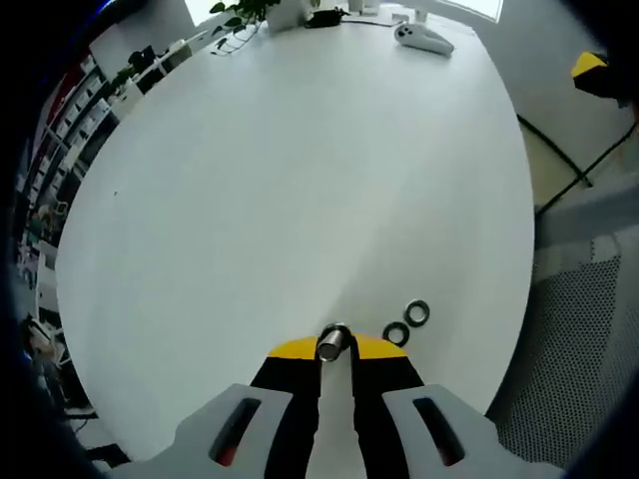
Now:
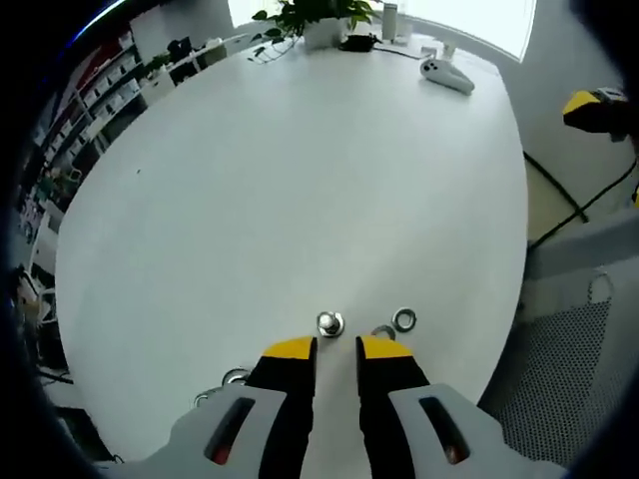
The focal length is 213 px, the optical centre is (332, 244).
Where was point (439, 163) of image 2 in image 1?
[430, 132]
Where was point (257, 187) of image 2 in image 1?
[235, 188]
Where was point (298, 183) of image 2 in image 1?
[278, 176]
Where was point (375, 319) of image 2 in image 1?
[388, 316]
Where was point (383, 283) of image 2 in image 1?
[387, 277]
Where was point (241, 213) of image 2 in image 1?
[222, 220]
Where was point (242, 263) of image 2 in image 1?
[232, 277]
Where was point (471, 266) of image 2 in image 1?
[479, 244]
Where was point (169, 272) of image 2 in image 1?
[162, 297]
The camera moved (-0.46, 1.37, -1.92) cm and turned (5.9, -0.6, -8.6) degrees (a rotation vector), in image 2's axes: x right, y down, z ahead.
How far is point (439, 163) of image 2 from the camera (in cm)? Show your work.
In image 1: (430, 132)
Lens distortion: too large to triangulate
Estimated depth ≈ 22.3 cm
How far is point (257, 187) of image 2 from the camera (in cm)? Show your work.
In image 1: (235, 188)
Lens distortion: too large to triangulate
Estimated depth ≈ 21.6 cm
